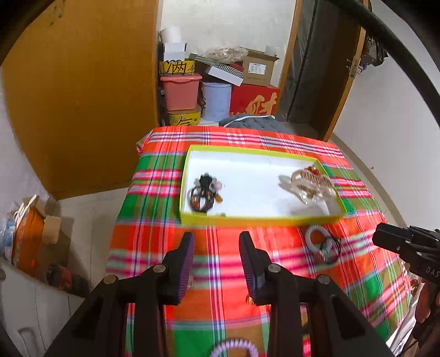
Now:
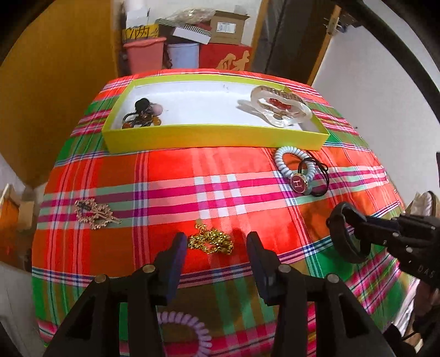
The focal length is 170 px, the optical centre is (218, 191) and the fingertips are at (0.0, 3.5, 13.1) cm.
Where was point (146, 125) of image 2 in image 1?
[210, 200]
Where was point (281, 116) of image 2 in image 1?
[312, 195]
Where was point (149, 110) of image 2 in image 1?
[212, 187]
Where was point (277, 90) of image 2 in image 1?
[311, 169]
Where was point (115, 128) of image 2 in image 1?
[189, 208]
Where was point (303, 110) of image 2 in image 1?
[330, 193]
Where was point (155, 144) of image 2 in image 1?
[222, 225]
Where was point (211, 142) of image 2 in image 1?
[262, 224]
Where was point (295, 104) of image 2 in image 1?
[325, 189]
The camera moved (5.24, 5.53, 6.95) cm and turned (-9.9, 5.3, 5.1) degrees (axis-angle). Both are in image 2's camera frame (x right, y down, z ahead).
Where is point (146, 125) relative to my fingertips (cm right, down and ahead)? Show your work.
Same point in image 1: (210, 200)
Lens distortion: too large to triangulate
Depth ≈ 18.1 cm
Right of the camera ≈ -8.7 cm
Down from the camera ≈ -8.1 cm
Offset = (right, down, depth) - fingertips = (-8.7, -8.1, 18.1) - (0.0, 3.5, 13.1) = (-8.7, -11.6, 5.0) cm
Between the fingers? no
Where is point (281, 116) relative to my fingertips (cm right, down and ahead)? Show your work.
Same point in image 1: (312, 195)
Lens distortion: too large to triangulate
Depth ≈ 22.0 cm
Right of the camera ≈ 9.3 cm
Down from the camera ≈ -11.0 cm
Offset = (right, down, depth) - fingertips = (9.3, -11.0, 22.0) - (0.0, 3.5, 13.1) = (9.3, -14.5, 8.9) cm
Between the fingers? no
